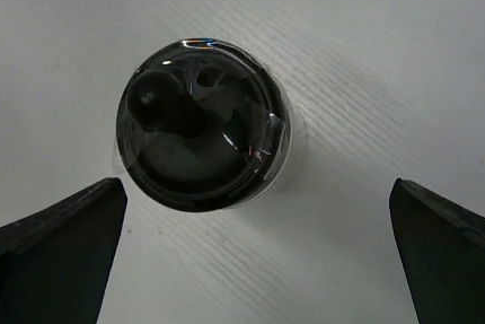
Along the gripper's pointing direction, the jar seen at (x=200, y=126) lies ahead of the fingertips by 1.3cm.
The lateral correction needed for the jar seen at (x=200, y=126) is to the left.
